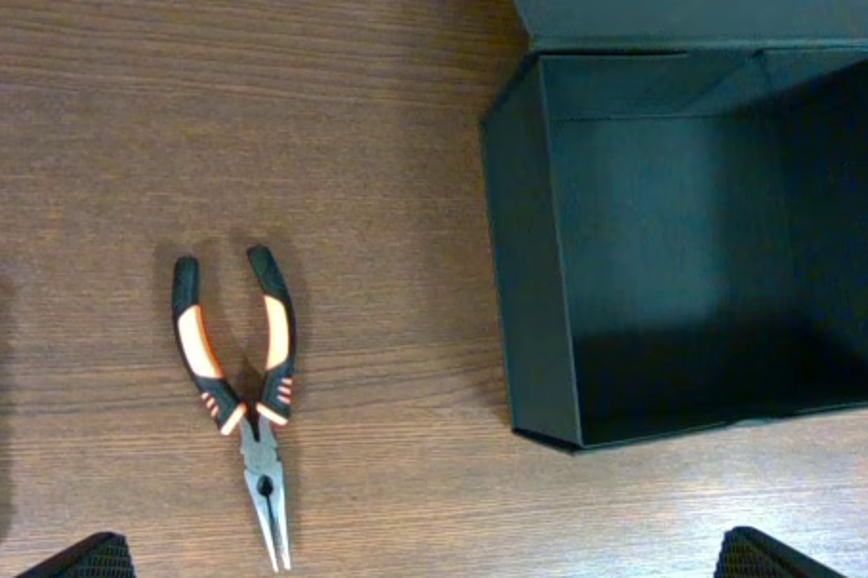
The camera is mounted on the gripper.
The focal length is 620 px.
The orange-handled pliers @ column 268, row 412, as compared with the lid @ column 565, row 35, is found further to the left in the image.
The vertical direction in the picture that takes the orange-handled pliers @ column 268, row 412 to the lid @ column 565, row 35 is up.
